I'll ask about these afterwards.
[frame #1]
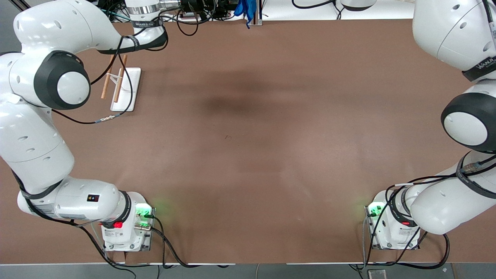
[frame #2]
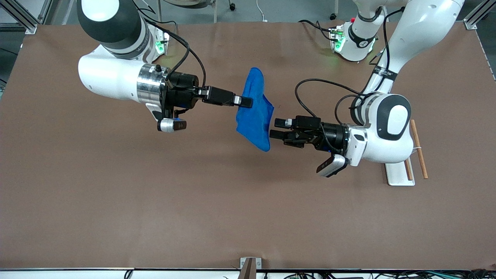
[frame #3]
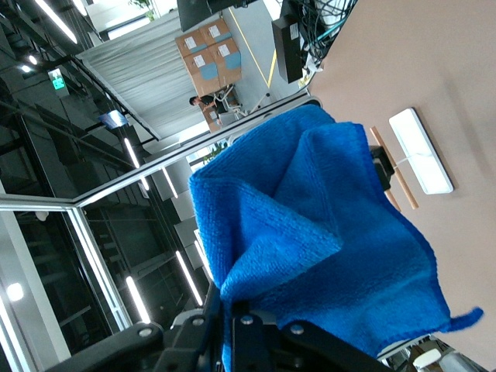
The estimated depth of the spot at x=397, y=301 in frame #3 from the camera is 15 cm.
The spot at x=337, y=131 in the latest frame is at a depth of 16 cm.
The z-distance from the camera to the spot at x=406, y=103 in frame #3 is 77 cm.
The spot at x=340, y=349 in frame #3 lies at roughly 10 cm from the camera.
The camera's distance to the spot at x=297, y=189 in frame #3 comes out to 15 cm.
